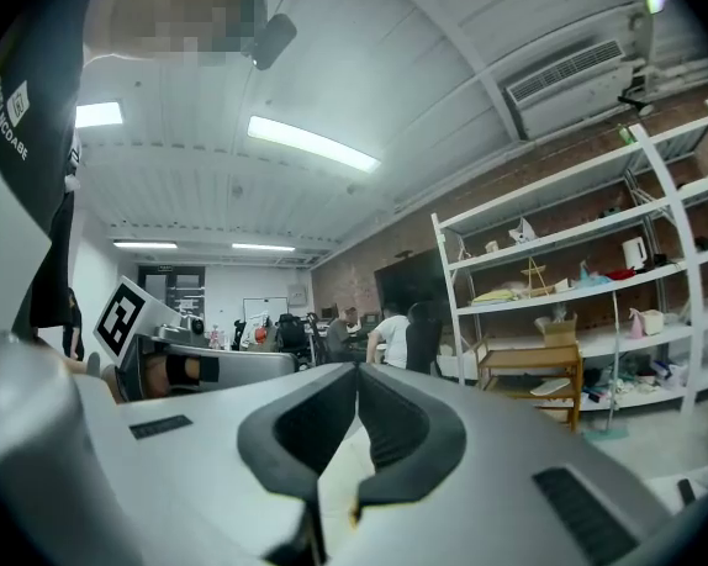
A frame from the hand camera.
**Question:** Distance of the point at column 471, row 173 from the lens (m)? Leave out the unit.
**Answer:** 1.735

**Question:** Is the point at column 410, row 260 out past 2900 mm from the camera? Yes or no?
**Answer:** no

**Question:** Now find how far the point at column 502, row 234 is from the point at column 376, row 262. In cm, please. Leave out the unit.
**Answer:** 206.3

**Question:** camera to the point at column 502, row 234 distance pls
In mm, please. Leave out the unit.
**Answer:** 1601

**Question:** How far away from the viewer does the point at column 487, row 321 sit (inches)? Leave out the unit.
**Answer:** 69.4

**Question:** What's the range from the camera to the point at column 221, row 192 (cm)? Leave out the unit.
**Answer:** 206.4

